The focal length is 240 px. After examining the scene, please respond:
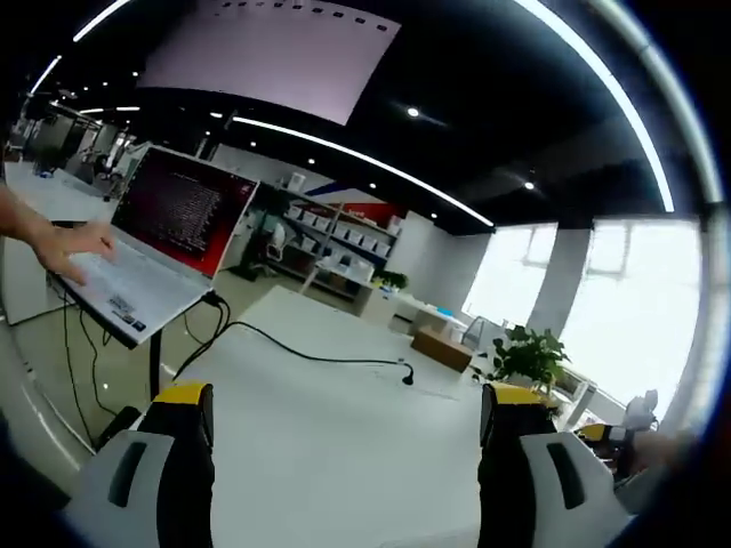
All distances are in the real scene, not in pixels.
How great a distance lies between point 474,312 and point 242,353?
4.632 metres

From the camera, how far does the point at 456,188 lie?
4.295m

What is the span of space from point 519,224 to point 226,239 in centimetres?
501.7

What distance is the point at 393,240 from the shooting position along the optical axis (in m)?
5.931

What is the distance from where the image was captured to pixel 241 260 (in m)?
4.261

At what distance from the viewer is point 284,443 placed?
0.290 m

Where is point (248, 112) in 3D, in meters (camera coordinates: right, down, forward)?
(-2.130, -3.210, 3.591)

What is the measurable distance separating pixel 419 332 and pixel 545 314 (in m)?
2.663

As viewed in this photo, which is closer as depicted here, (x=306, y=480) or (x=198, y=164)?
(x=306, y=480)

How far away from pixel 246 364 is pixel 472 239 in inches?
232.91

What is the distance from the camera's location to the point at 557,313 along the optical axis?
2286mm

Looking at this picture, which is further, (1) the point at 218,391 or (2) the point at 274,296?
(2) the point at 274,296

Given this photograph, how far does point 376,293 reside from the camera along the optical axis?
3.203m

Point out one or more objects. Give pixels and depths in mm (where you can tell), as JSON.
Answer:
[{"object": "black cable", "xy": [313, 359]}, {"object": "white worktop", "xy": [320, 422], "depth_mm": 374}, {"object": "potted plant", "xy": [528, 355], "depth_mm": 846}, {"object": "cardboard box", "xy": [440, 348], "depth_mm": 1044}, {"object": "open laptop", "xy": [160, 246], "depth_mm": 397}]

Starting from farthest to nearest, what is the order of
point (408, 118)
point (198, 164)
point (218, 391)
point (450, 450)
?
point (408, 118)
point (198, 164)
point (450, 450)
point (218, 391)

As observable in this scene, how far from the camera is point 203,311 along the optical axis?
6.894ft

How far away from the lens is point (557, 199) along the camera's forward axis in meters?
2.533

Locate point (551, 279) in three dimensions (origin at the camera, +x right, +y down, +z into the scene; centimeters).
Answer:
(276.2, 4.5, 261.7)
